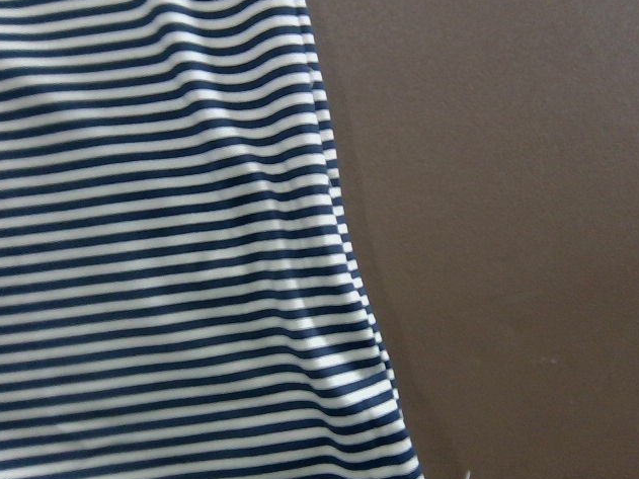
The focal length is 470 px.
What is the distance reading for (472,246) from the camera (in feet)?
0.519

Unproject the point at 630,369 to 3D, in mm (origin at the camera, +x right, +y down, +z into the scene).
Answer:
(106, 44, 158)

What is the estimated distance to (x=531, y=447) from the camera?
15.7 cm

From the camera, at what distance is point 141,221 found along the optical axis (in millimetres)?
156

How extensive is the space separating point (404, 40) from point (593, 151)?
0.075 metres

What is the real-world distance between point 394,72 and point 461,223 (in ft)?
0.183

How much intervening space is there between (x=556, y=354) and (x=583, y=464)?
0.038 meters

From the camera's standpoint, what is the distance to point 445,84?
0.520 feet

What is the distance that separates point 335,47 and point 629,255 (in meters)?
0.123

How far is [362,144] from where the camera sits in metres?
0.157

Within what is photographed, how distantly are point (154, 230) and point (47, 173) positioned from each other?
0.133 ft

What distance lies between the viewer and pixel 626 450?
0.516 ft

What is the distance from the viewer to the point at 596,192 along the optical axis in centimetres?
16.0

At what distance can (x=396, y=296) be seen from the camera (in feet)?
0.514

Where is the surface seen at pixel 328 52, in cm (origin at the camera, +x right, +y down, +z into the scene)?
(0.3, -6.3, 15.7)

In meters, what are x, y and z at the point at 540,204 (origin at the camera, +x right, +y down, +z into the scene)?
(0.075, -0.012, 0.159)

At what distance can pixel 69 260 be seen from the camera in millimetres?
155

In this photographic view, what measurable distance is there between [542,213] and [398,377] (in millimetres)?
74
